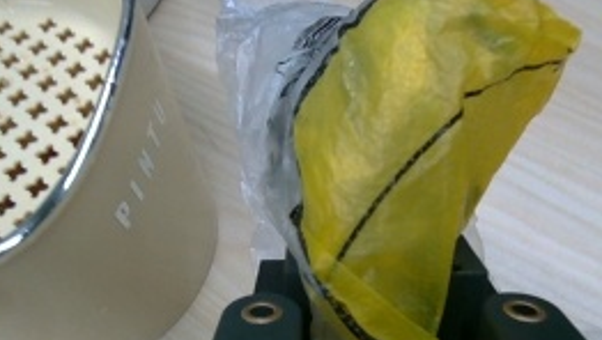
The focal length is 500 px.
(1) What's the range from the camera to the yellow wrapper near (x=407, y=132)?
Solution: about 7.2 cm
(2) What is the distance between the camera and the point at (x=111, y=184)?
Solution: about 15.3 cm
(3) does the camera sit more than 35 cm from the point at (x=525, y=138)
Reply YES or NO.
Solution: NO
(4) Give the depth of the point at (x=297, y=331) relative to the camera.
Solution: about 6.9 cm
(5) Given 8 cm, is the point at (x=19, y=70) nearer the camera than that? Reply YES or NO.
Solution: NO
